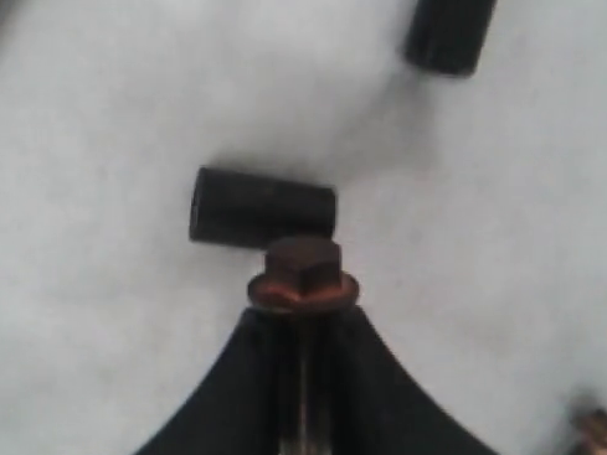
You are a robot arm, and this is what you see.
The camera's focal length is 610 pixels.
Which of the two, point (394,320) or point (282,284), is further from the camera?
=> point (394,320)
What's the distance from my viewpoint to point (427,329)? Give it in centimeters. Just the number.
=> 20.9
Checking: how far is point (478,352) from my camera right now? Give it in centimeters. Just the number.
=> 21.6
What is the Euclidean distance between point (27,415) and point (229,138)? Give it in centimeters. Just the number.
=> 9.8
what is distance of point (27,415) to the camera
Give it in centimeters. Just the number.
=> 18.1
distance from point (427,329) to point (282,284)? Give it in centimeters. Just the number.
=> 11.7
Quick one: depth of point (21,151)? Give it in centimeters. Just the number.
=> 16.6
